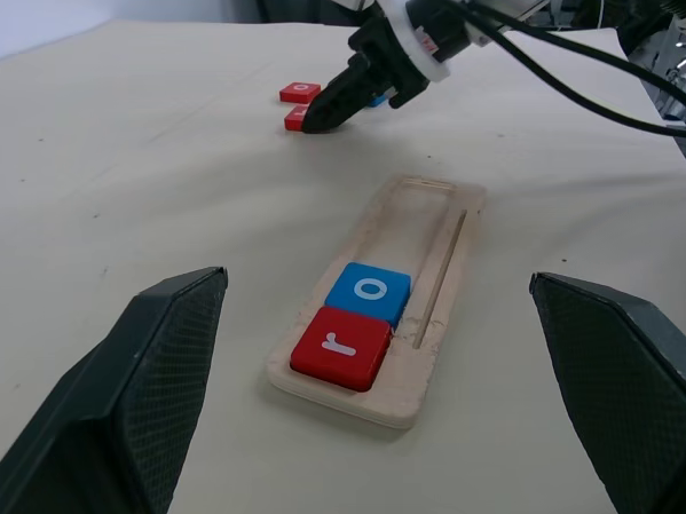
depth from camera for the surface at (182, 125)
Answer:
38.4 centimetres
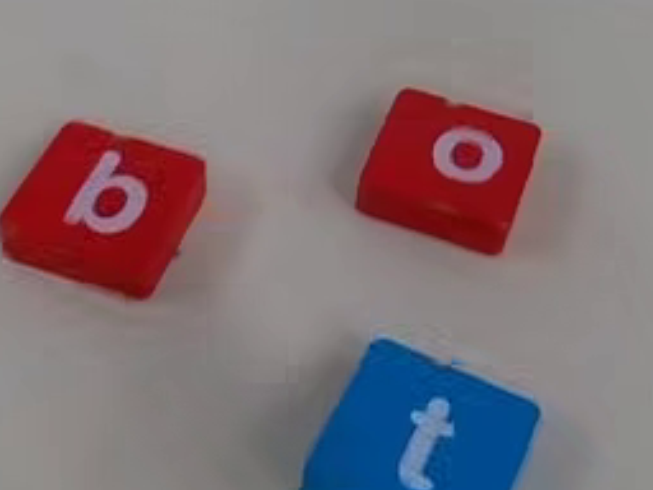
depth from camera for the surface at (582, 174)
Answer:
21.4 centimetres
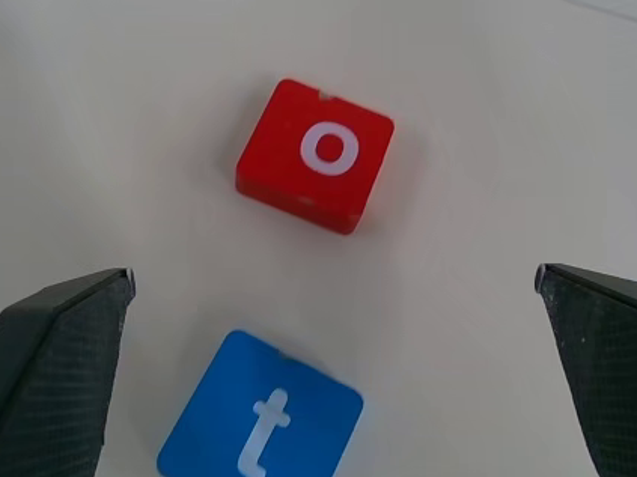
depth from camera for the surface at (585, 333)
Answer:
8.9 centimetres
